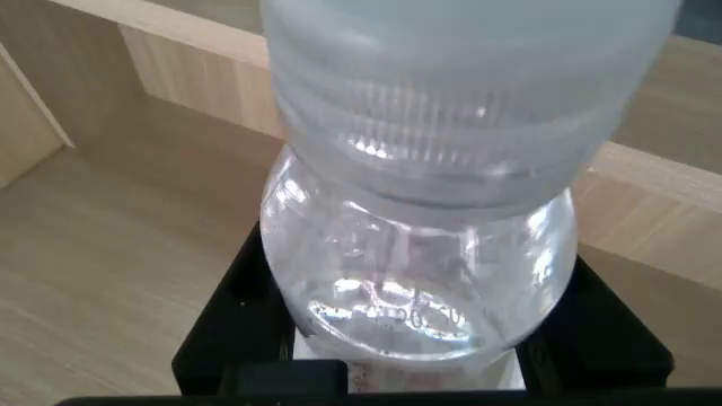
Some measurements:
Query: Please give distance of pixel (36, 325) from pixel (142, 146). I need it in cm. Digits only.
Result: 25.3
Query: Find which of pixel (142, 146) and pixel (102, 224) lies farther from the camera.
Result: pixel (142, 146)
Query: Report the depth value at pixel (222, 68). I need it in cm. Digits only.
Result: 45.7
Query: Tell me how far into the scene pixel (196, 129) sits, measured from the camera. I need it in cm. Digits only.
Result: 54.2
